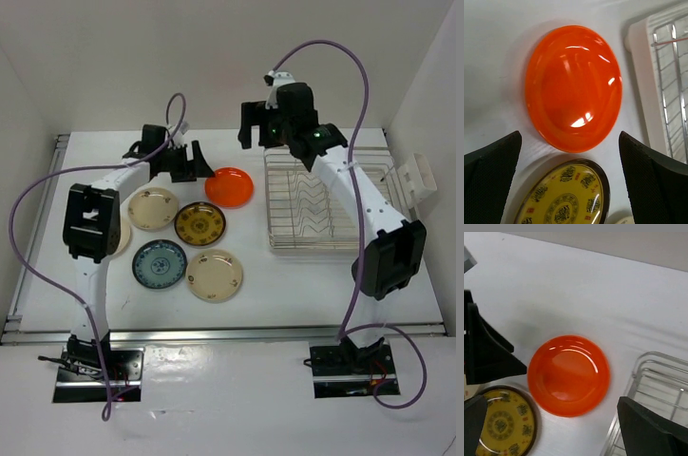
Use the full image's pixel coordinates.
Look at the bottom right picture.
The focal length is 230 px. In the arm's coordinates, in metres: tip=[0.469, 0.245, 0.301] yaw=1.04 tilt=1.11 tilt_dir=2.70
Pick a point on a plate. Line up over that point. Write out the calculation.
Plate: pixel (569, 375)
Where the gripper would land: (587, 417)
Error right in the image: about -0.030 m
Error up in the image: about 0.077 m
Image right, in the arm's axes = (cos(yaw), sin(yaw)) = (cos(1.04), sin(1.04)) = (0.506, 0.862)
Image up, in the arm's axes = (-sin(yaw), cos(yaw)) = (-0.862, 0.506)
Move = error right * image right + error up * image up = -0.030 * (0.506, 0.862) + 0.077 * (-0.862, 0.506) = (-0.082, 0.013) m
Target = tip + move = (0.469, 0.245) + (-0.082, 0.013) = (0.387, 0.258) m
Length of the move = sqrt((-0.082)^2 + 0.013^2) = 0.083 m
Already lined up (within 0.02 m)? 0.083 >= 0.02, so no
